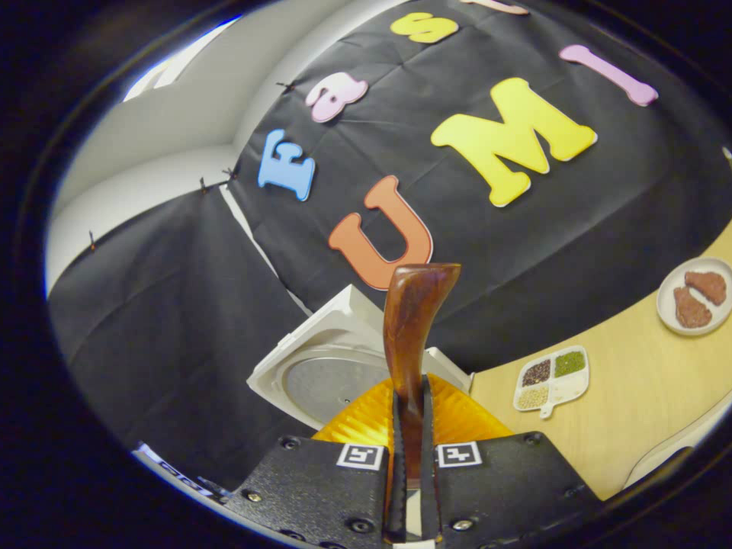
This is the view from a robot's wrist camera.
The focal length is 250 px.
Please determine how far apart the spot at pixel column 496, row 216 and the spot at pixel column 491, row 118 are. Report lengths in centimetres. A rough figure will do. Somewhere around 28 centimetres.
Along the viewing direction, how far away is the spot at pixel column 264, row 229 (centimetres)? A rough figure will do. The camera is 88 centimetres from the spot at pixel column 264, row 229.
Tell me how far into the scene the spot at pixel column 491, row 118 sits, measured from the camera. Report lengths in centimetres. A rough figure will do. The depth is 41 centimetres.
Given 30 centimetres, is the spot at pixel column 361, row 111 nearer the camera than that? no
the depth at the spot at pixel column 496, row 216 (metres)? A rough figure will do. 0.48 metres or so.
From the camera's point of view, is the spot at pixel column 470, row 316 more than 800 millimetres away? no
